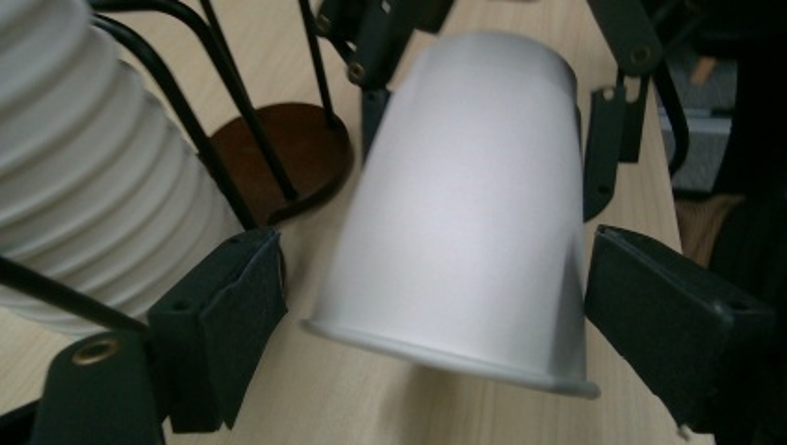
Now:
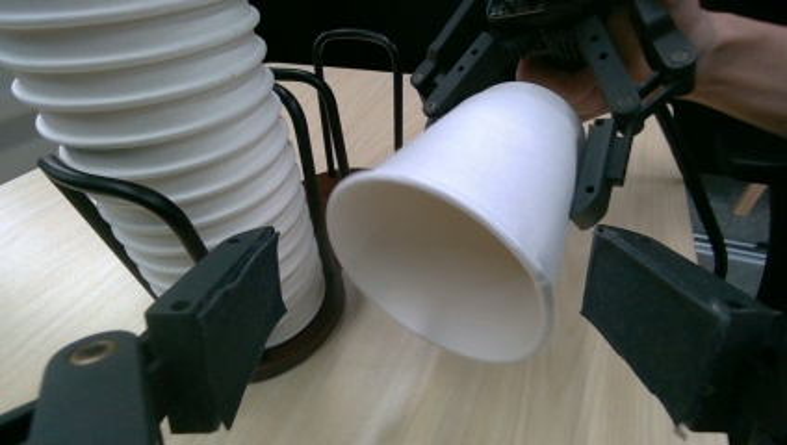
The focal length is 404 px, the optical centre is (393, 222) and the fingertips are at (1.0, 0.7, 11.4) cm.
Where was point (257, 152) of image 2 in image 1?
[106, 123]
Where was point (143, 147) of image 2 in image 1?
out of view
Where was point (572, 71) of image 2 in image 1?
out of view
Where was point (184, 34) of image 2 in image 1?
out of view
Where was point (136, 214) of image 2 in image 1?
out of view
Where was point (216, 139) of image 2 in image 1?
[32, 118]
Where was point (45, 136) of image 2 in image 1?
out of view
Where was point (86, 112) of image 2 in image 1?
out of view
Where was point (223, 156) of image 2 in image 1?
[55, 139]
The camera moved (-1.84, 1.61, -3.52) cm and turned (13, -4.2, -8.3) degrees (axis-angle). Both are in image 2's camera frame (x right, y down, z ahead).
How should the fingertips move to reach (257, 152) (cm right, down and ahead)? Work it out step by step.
Same point in image 1: (106, 123)
Lens distortion: small
Corrected for the turn = (106, 123) rotated by (-13, 4.2, 8.3) degrees = (167, 184)
Parallax in x = 167 − 257 = -90 px
Pixels from centre = 167 − 393 = -226 px
Depth = (focal length × move right − pixels from centre × move ahead) / parallax = (404 × (-1.84) − (-226) × (-3.52)) / (-90) = (-743.36 − 795.52) / (-90) = -1538.88 / (-90) = 17.1 cm
Right of the camera = (x − centre x) × depth / focal length = (257 − 393) × 17.1 / 404 = -5.8 cm
Down from the camera = (y − centre y) × depth / focal length = (152 − 222) × 17.1 / 404 = -3.0 cm
From the fingertips = (right, down, depth) − fingertips = (-5.8, -3.0, 17.1) − (1.0, 0.7, 11.4) = (-6.8, -3.7, 5.7) cm
Would the fingertips close on that exact spot? no
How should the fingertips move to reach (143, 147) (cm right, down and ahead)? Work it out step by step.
Same point in image 1: out of view, so can't triangulate
Estimated depth ≈ 13.6 cm
Right of the camera = (x − centre x) × depth / focal length = (143 − 393) × 13.6 / 404 = -8.4 cm
Down from the camera = (y − centre y) × depth / focal length = (147 − 222) × 13.6 / 404 = -2.5 cm
From the fingertips = (right, down, depth) − fingertips = (-8.4, -2.5, 13.6) − (1.0, 0.7, 11.4) = (-9.4, -3.2, 2.2) cm
Would the fingertips close on that exact spot? no
